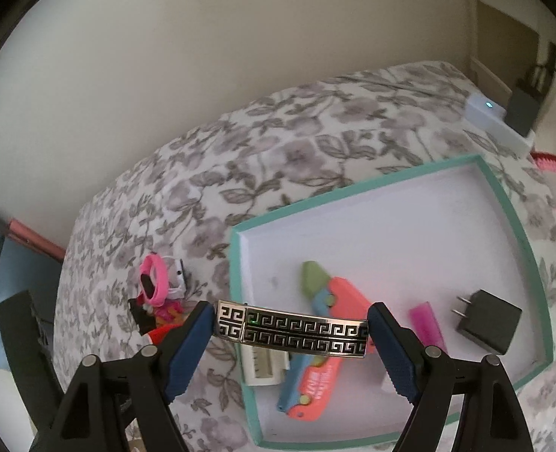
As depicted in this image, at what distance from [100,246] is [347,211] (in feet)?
1.89

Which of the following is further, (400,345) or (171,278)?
(171,278)

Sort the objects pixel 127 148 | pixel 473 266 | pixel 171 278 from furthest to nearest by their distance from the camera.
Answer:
pixel 127 148
pixel 171 278
pixel 473 266

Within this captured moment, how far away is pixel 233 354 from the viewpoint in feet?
0.72

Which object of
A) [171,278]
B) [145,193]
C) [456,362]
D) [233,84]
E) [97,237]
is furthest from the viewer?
[97,237]

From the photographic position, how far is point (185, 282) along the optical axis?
0.29 metres

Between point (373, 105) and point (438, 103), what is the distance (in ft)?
0.35

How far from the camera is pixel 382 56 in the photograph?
1.101 feet

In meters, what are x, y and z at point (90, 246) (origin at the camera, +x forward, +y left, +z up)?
(0.496, 0.530, -0.047)

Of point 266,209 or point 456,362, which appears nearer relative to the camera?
point 456,362

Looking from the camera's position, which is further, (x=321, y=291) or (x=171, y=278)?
(x=171, y=278)

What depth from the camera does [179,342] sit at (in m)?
0.07

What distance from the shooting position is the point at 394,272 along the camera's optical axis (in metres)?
0.19

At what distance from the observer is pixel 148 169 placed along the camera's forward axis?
0.49 metres

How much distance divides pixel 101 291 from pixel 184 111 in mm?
441

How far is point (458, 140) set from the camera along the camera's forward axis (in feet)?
0.71

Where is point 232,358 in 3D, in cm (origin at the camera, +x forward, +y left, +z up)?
(21.8, 5.0, -14.2)

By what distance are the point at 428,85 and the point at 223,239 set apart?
41.0cm

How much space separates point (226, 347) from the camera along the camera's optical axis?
0.746 ft

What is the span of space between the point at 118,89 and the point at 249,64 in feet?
1.03

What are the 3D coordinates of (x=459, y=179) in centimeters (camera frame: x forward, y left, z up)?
(19.6, -20.1, 5.6)

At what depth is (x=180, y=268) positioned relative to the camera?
270mm

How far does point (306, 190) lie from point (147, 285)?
0.23m
